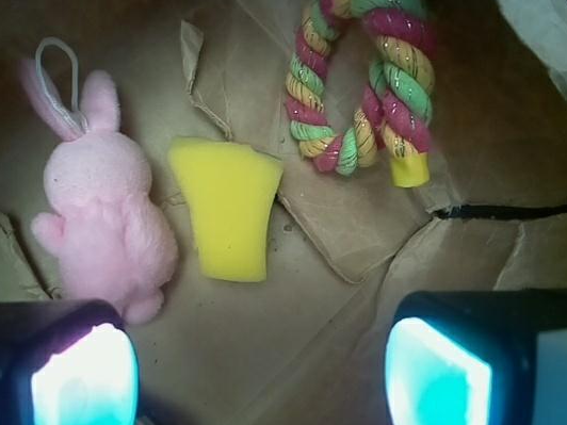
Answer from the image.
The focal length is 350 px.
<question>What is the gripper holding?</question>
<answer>Nothing</answer>
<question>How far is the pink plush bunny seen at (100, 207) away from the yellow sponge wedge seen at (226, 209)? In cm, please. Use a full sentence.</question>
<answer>The vector from the pink plush bunny seen at (100, 207) to the yellow sponge wedge seen at (226, 209) has a length of 4.6 cm.</answer>
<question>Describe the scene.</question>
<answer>A pink plush bunny with a white loop, a yellow foam-like piece and a twisted pink, green and yellow rope lie on a creased brown surface. Two dark gripper fingers with brightly glowing tips show at the bottom corners. Part of something whitish is visible at the top right.</answer>
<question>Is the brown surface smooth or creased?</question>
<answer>The brown surface is creased, with torn-looking edges.</answer>
